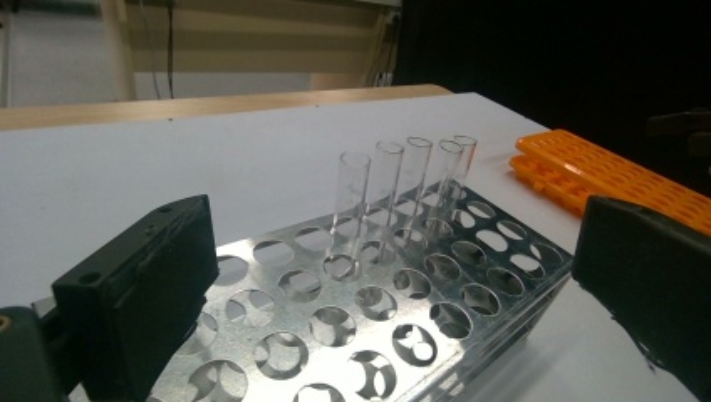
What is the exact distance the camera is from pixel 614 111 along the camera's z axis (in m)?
1.07

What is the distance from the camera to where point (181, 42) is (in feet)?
4.67

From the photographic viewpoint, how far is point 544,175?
0.44 meters

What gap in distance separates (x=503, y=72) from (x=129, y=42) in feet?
4.58

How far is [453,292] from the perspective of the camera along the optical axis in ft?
0.57

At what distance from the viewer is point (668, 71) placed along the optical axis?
962 mm

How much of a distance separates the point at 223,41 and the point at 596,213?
5.534 ft

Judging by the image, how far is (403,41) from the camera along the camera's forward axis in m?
1.58

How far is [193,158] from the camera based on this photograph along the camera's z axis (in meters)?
0.36

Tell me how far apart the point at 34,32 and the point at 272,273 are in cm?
337.2

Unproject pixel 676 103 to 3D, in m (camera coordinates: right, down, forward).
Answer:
(0.850, -0.260, 0.956)

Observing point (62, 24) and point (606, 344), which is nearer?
point (606, 344)

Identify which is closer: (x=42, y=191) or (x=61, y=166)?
(x=42, y=191)

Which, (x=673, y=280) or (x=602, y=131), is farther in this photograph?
(x=602, y=131)

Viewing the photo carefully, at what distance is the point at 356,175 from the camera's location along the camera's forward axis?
0.18 m

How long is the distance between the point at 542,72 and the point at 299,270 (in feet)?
4.42

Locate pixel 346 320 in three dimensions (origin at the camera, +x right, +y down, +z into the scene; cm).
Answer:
(-0.4, 4.9, 15.0)

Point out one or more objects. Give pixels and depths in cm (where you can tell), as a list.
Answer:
- tubes (403, 191)
- rack (524, 305): 18.0 cm
